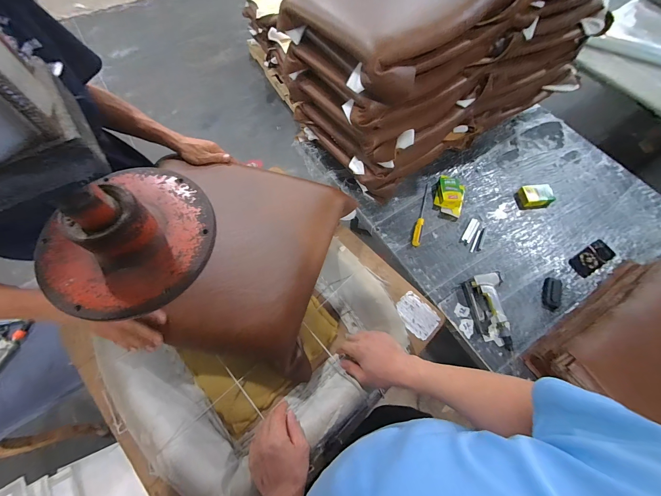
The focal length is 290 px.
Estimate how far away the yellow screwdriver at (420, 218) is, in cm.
112.7
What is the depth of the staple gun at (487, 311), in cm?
97.6
